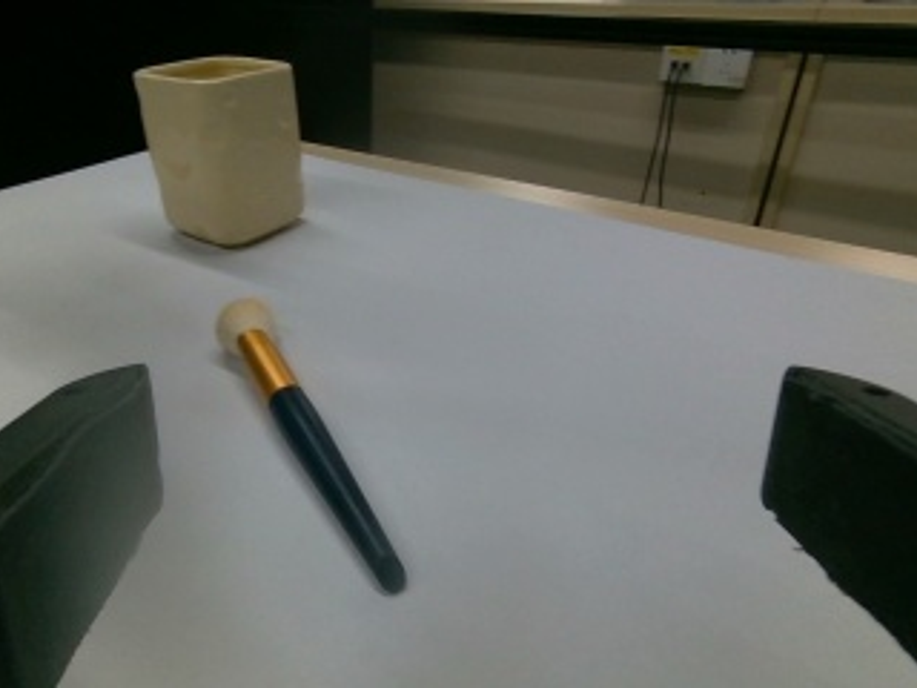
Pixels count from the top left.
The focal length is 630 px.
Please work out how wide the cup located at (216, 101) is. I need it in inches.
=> 3.8 inches.
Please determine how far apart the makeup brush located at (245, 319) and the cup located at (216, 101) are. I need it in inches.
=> 6.1 inches.
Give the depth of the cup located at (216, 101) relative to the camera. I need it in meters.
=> 0.368 meters.
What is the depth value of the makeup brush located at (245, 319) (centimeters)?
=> 29.3 centimeters.
